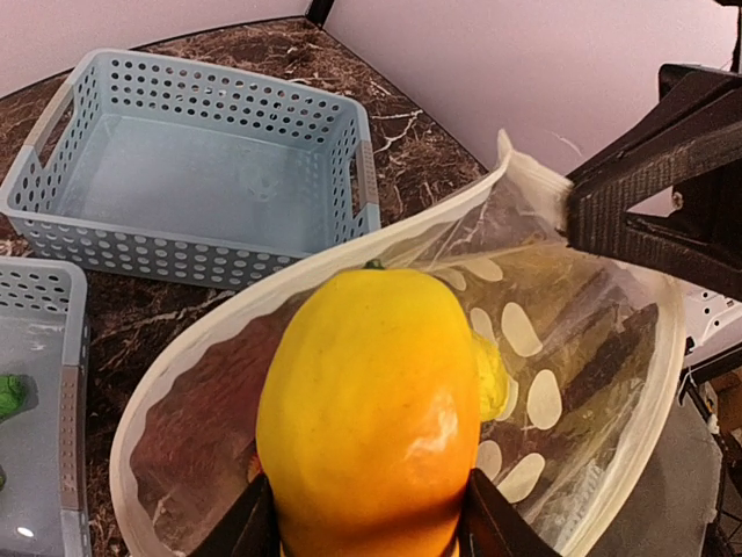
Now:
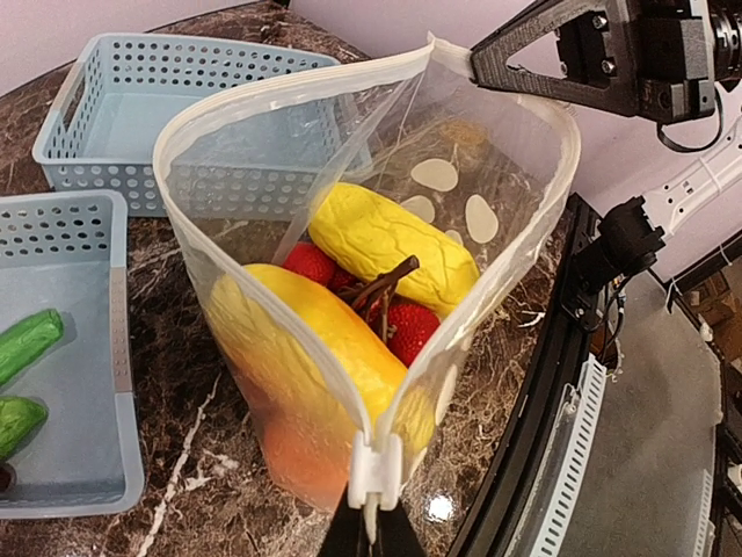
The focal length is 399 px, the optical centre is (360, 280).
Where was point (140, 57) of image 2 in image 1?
[141, 79]
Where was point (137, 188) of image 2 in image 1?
[110, 250]
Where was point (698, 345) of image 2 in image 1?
[703, 438]
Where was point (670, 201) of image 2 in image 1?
[707, 311]
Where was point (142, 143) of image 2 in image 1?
[133, 181]
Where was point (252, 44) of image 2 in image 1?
[266, 78]
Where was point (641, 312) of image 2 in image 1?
hidden
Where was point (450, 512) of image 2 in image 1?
out of view
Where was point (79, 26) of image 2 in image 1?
[88, 29]
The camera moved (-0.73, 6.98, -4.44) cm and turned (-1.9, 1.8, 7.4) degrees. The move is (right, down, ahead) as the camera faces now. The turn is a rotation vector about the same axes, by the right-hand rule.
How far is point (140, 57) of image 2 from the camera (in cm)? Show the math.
Same point in image 1: (141, 79)
Lens distortion: too large to triangulate
Depth by eye ≈ 35.6 cm
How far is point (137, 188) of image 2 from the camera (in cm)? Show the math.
Same point in image 1: (110, 250)
Lens distortion: too large to triangulate
Depth by eye ≈ 28.7 cm
